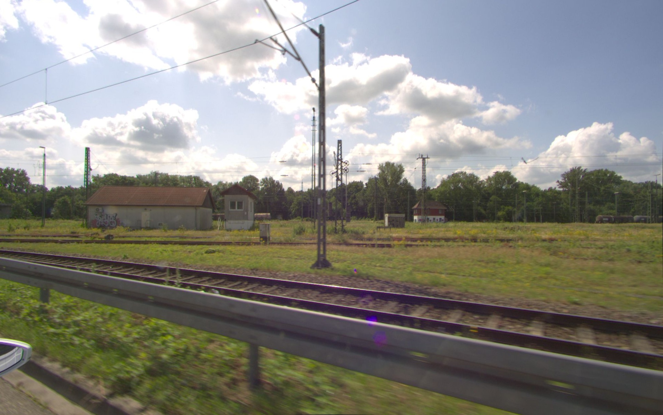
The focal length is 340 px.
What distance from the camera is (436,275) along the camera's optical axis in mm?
9826

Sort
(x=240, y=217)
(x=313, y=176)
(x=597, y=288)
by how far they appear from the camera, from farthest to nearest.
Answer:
1. (x=240, y=217)
2. (x=313, y=176)
3. (x=597, y=288)

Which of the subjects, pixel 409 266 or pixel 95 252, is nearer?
pixel 409 266

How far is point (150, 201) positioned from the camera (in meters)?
50.1

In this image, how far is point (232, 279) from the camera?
9471mm

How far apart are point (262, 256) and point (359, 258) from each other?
13.2 feet

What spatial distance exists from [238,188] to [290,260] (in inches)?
1413

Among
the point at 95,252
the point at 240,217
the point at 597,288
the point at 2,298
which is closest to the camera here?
the point at 2,298

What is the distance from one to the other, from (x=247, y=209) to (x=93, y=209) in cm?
2280

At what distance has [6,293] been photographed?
5595 mm

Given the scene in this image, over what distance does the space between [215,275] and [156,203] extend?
45.6m

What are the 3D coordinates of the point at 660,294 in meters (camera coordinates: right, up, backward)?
(7.19, -1.69, -7.43)

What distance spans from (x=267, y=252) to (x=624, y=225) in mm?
68961

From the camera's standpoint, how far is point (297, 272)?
10380 mm

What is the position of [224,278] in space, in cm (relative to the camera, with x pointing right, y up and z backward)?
(-303, -177, -962)

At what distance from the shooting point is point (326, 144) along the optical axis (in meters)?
11.1

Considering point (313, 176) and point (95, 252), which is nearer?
point (95, 252)

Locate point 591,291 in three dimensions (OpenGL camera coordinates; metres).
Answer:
(6.01, -1.72, -7.86)

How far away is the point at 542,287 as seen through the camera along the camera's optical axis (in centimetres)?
833

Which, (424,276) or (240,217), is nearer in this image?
(424,276)

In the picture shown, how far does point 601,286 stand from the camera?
8.56 meters

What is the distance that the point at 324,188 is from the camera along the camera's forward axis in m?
11.1

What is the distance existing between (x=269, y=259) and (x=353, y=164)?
2177cm
